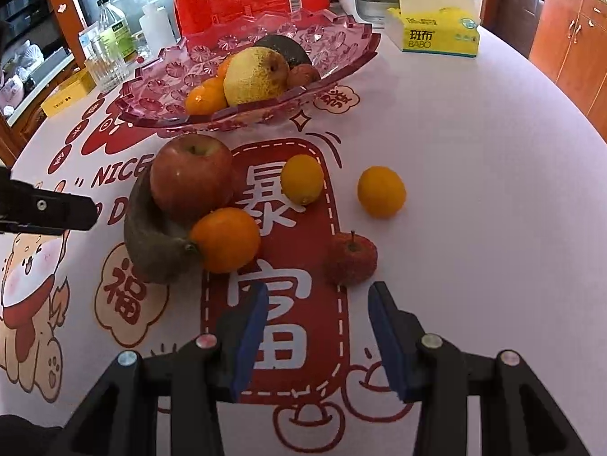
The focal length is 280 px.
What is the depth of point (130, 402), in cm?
4.5
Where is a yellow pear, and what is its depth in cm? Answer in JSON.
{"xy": [256, 76], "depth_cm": 20.9}
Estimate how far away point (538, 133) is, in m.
0.24
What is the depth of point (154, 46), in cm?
43.5
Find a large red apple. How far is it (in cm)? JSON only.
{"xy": [191, 176], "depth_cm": 16.2}
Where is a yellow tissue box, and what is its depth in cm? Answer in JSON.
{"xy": [438, 33], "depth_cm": 31.4}
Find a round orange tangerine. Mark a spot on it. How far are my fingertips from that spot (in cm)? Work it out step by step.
Where the fingertips would meet: pixel (320, 292), depth ~ 12.9 cm
Round orange tangerine: pixel (224, 239), depth ~ 15.0 cm
Forward = object depth - fingertip depth = 15.0 - 12.9 = 2.1 cm
Right of the fingertips ~ -5.4 cm
Down from the fingertips ~ -2.3 cm
Total distance = sqrt(forward**2 + right**2 + down**2) = sqrt(2.1**2 + (-5.4)**2 + (-2.3)**2) = 6.2 cm
